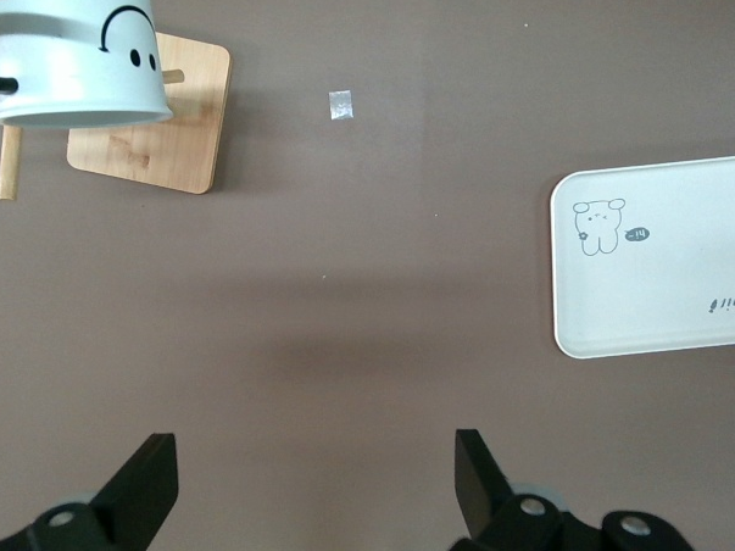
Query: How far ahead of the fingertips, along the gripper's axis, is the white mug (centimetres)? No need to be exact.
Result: 9
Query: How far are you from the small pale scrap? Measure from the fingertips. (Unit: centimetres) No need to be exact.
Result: 43
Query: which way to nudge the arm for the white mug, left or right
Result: left
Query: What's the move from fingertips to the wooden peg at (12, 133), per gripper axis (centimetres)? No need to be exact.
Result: left by 20, up by 13, forward by 14
